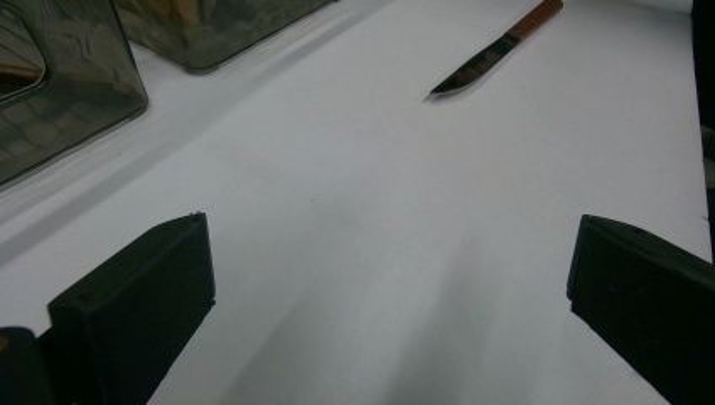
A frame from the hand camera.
> what is distance of the surface at (387,351) to the camera
around 12.4cm
> How far is the knife seen at (493,51) from me, looking through this camera?
around 26.1cm
> distance from camera to the surface at (66,90)?
around 14.3cm
